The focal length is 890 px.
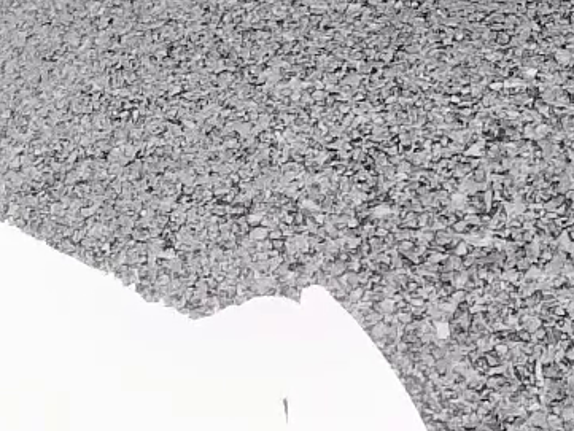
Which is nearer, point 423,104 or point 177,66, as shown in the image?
point 423,104

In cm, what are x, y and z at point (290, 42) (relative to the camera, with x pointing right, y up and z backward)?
(0.1, 2.9, -14.8)

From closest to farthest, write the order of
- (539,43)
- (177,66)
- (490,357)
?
1. (490,357)
2. (539,43)
3. (177,66)

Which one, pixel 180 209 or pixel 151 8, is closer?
pixel 180 209

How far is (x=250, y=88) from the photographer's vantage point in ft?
0.479

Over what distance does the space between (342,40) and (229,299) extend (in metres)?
0.048

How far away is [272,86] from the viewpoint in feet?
0.475

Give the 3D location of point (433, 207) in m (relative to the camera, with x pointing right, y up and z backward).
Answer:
(0.021, 0.001, -0.123)

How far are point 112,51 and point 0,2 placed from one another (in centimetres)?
4.2

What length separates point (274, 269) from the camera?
0.127 m

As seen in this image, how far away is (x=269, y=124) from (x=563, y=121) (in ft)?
0.155

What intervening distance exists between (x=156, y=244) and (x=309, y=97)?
34 millimetres

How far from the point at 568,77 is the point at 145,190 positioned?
70 mm

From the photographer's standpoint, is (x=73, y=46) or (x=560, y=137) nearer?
(x=560, y=137)

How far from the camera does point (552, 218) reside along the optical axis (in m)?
0.116

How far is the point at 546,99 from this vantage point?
126 mm

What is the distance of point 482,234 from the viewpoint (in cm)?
11.9

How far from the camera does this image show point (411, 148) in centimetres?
13.0

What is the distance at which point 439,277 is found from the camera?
0.118 meters

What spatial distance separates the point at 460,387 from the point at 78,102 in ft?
0.294

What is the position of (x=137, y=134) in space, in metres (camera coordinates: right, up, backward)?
(-0.026, 0.014, -0.150)

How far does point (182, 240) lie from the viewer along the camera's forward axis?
0.444ft

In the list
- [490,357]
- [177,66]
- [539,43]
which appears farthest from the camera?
[177,66]
